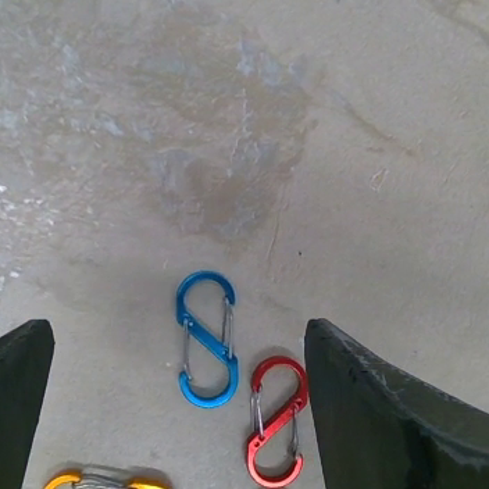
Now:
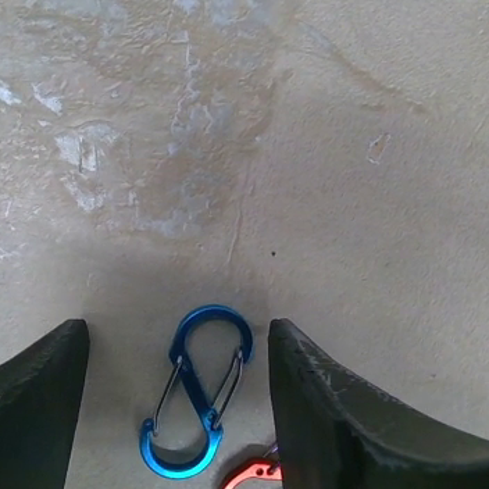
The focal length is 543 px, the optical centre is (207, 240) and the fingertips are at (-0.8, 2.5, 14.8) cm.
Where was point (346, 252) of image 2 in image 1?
[353, 254]
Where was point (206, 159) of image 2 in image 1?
[254, 181]
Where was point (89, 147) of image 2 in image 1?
[170, 169]
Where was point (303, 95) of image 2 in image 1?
[326, 138]
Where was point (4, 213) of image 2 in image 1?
[106, 213]
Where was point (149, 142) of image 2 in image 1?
[214, 167]
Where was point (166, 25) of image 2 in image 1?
[230, 84]
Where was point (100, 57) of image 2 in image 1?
[182, 104]
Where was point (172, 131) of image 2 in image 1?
[231, 160]
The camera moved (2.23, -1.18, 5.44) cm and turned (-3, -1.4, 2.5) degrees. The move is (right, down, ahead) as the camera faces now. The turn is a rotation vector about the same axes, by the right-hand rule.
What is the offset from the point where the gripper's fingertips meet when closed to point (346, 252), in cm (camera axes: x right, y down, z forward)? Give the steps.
Match in image 1: (353, 254)
Lens distortion: small
With the camera's turn undone = (353, 254) rotated by (3, 1.4, -2.5) degrees = (367, 219)
Parallax in y = 219 - 252 = -33 px
Pixels from centre = 219 - 240 = -21 px
Depth = (focal length × move down - pixels from centre × move ahead) / parallax = (543 × (-1.18) - (-21) × 5.44) / (-33) = (-640.74 - (-114.24)) / (-33) = -526.5 / (-33) = 16.0 cm
Right of the camera = (x - centre x) × depth / focal length = (346 - 207) × 16.0 / 543 = 4.1 cm
Down from the camera = (y - centre y) × depth / focal length = (252 - 240) × 16.0 / 543 = 0.4 cm
Offset = (right, down, depth) - fingertips = (4.1, 0.4, 16.0) - (-0.8, 2.5, 14.8) = (4.9, -2.1, 1.2) cm
Is that point where the fingertips would close? no
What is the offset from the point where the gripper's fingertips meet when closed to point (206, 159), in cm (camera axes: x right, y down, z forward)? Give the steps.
Match in image 1: (254, 181)
Lens distortion: small
With the camera's turn undone = (254, 181) rotated by (3, 1.4, -2.5) degrees = (265, 150)
Parallax in x = 265 - 206 = 59 px
Pixels from centre = 265 - 207 = 58 px
Depth = (focal length × move right - pixels from centre × move ahead) / parallax = (543 × 2.23 - 58 × 5.44) / 59 = (1210.89 - 315.52) / 59 = 895.37 / 59 = 15.2 cm
Right of the camera = (x - centre x) × depth / focal length = (206 - 207) × 15.2 / 543 = 0.0 cm
Down from the camera = (y - centre y) × depth / focal length = (159 - 240) × 15.2 / 543 = -2.3 cm
Offset = (right, down, depth) - fingertips = (0.0, -2.3, 15.2) - (-0.8, 2.5, 14.8) = (0.8, -4.8, 0.4) cm
Is that point where the fingertips would close? no
